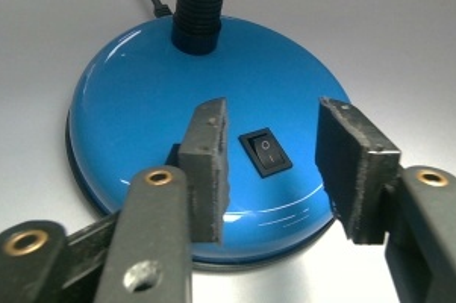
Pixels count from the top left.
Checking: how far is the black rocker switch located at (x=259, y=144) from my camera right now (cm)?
around 13.7 cm
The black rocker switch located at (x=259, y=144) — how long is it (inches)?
around 0.8 in
